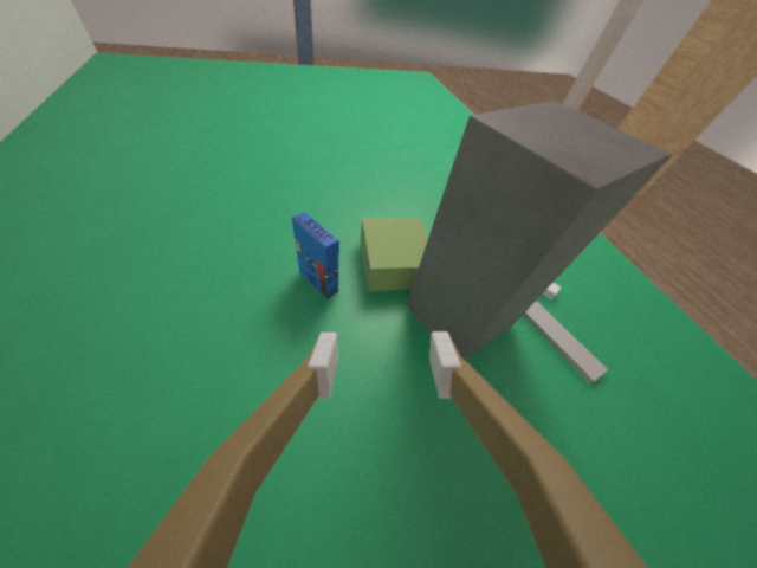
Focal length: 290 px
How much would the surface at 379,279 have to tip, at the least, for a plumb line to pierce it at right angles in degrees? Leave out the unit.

90

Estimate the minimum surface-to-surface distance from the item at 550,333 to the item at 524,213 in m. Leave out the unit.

0.025

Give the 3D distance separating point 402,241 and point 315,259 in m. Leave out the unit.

0.124

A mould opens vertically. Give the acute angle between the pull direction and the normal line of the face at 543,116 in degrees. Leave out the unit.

0

